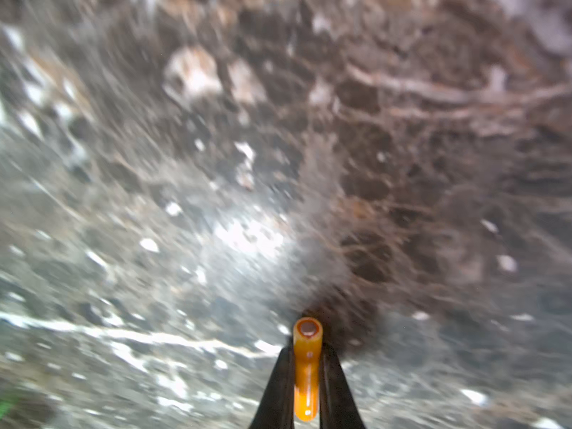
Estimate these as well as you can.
- farther from camera (the spot at pixel x=266, y=335 vs the spot at pixel x=529, y=178): The spot at pixel x=266, y=335.
- the battery at pixel x=306, y=371 distance from lens: 87 mm.
- the spot at pixel x=304, y=388 camera depth: 91 mm.
- measured depth of the spot at pixel x=255, y=202: 77 mm.
- the spot at pixel x=112, y=129 distance from viewpoint: 81 mm.
